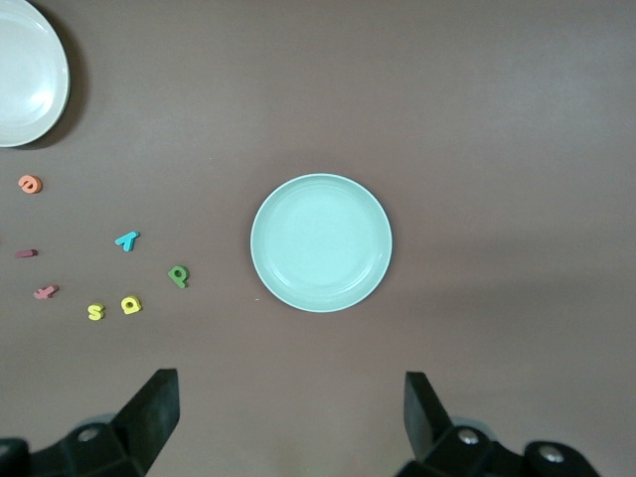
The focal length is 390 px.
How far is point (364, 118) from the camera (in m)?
0.530
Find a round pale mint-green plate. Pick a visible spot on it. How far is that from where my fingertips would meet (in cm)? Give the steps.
Where the fingertips would meet: pixel (295, 380), depth ≈ 16.4 cm
Round pale mint-green plate: pixel (321, 229), depth ≈ 55.6 cm
Forward = object depth - fingertip depth = 55.6 - 16.4 = 39.2 cm
Right of the fingertips ≈ 1.2 cm
Down from the fingertips ≈ -7.6 cm
Distance = sqrt(forward^2 + right^2 + down^2) = sqrt(39.2^2 + 1.2^2 + (-7.6)^2) = 39.9 cm
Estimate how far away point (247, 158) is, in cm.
54.4
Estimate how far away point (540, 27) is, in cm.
50.3
